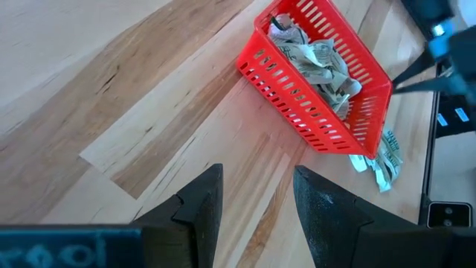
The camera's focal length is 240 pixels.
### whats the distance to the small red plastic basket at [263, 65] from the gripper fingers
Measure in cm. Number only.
11.2

